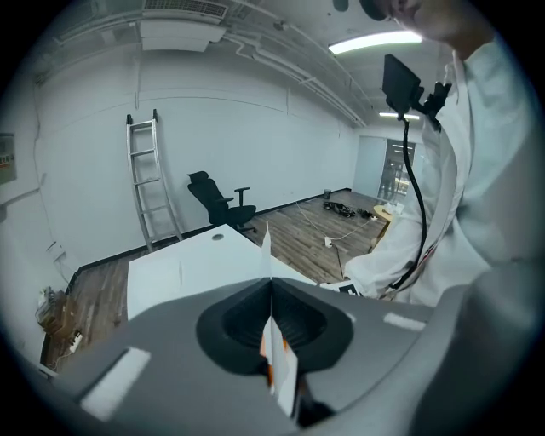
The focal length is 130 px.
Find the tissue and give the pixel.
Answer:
(280, 370)

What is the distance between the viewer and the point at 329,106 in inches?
103.32

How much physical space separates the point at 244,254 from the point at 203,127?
5.918 feet

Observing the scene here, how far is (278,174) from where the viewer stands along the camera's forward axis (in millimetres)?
2452

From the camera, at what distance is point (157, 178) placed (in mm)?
1164

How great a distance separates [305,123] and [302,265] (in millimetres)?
2797

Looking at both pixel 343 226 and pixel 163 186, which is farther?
pixel 343 226

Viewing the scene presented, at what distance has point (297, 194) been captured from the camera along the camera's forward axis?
2981 millimetres

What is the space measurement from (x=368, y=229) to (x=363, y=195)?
256.9cm

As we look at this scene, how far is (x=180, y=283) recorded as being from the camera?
1.229ft

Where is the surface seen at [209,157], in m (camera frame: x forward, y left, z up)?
(1.624, 0.866, 0.829)

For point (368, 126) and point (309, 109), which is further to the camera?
point (368, 126)

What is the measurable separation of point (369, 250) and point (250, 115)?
2756 mm

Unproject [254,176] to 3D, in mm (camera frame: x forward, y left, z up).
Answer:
(2171, 283, 696)

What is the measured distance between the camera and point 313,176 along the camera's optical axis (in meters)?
3.11

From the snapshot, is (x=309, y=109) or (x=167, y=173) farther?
(x=309, y=109)

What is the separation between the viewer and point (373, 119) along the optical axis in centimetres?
294.6

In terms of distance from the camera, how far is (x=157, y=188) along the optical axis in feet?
4.34
